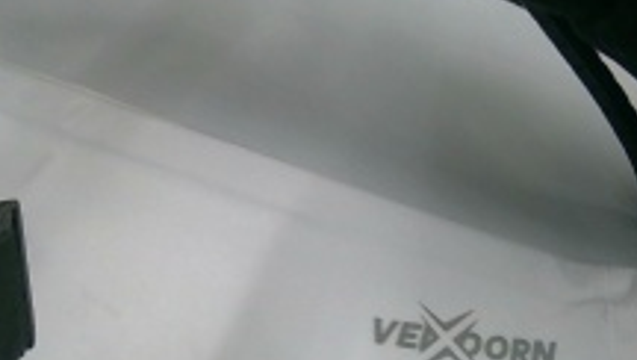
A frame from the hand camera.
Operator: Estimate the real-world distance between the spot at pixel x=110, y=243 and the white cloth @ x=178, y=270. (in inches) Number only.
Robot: 0.9
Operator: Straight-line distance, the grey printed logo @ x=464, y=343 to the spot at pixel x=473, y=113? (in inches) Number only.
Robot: 4.8
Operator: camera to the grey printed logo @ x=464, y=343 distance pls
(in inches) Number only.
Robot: 8.5
